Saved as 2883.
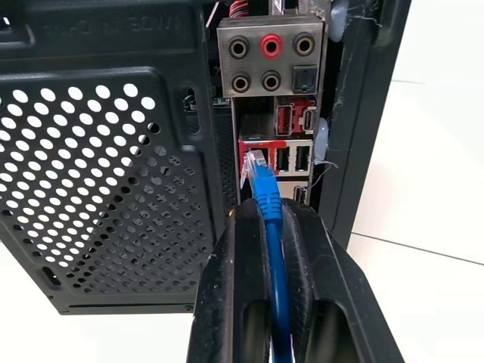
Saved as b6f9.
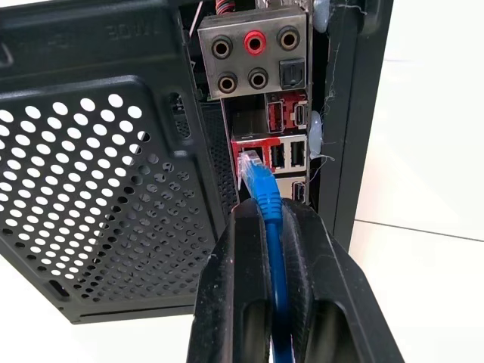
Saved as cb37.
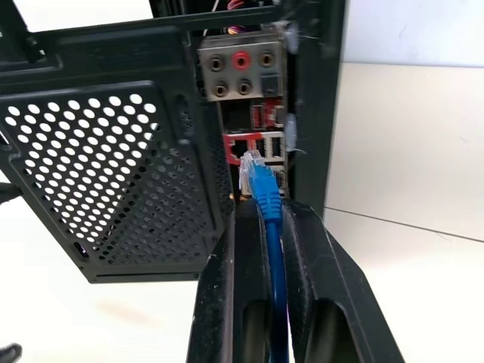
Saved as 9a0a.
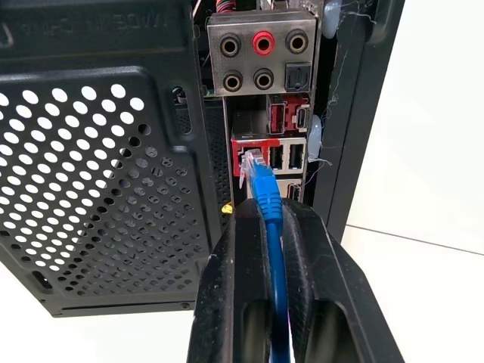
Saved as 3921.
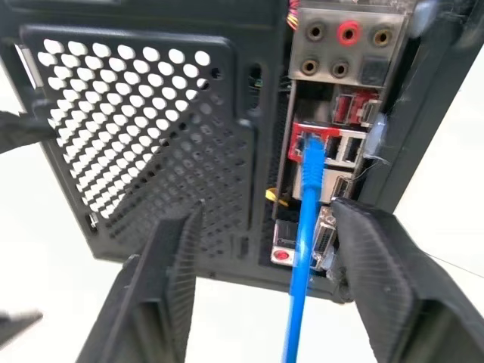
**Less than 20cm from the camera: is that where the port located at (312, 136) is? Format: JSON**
{"value": true}

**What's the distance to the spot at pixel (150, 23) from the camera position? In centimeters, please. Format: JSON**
{"value_cm": 11.0}

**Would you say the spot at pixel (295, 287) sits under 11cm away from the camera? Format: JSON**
{"value": true}

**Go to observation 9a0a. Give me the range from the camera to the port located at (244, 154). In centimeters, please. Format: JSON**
{"value_cm": 12.6}

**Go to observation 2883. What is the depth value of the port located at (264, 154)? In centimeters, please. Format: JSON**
{"value_cm": 12.8}

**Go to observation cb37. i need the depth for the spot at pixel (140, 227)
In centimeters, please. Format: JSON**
{"value_cm": 20.0}

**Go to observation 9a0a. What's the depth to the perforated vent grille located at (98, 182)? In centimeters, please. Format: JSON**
{"value_cm": 13.0}

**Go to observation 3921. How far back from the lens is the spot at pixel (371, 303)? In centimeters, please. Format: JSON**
{"value_cm": 7.4}

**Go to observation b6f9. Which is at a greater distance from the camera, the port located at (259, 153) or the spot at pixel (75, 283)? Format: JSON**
{"value": "spot at pixel (75, 283)"}

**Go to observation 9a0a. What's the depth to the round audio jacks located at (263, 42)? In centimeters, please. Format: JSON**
{"value_cm": 9.8}

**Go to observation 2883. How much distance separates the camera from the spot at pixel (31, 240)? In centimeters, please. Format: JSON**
{"value_cm": 16.1}

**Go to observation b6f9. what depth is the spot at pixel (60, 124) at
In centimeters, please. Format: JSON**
{"value_cm": 11.0}

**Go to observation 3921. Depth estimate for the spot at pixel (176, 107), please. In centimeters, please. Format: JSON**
{"value_cm": 12.9}

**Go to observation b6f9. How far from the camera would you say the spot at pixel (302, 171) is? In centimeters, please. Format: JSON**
{"value_cm": 13.3}

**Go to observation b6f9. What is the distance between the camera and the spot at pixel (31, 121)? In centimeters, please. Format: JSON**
{"value_cm": 10.9}

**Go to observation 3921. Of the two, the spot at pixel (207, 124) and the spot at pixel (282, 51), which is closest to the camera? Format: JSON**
{"value": "spot at pixel (282, 51)"}

